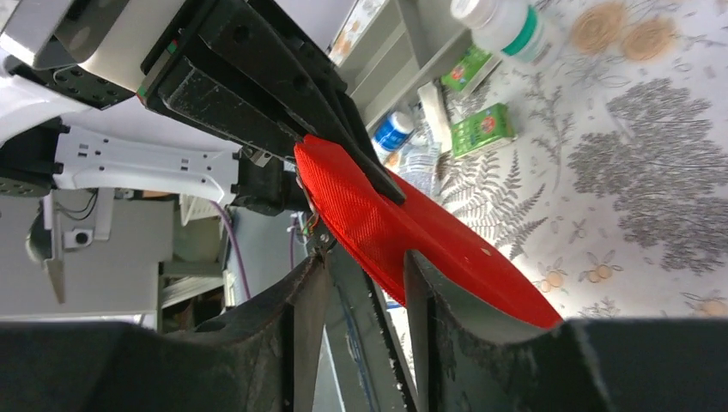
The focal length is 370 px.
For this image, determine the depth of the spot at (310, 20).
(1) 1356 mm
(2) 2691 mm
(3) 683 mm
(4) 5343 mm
(3)

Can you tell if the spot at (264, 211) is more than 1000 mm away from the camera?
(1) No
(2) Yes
(1)

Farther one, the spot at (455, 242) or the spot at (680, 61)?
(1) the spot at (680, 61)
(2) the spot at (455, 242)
(1)

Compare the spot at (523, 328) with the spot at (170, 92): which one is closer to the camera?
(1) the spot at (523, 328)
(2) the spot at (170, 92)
(1)

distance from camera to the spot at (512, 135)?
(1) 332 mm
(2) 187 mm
(1)

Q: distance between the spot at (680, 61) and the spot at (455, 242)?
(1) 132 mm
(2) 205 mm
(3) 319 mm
(2)

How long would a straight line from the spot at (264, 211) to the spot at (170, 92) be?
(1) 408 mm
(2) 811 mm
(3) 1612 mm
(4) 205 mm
(1)

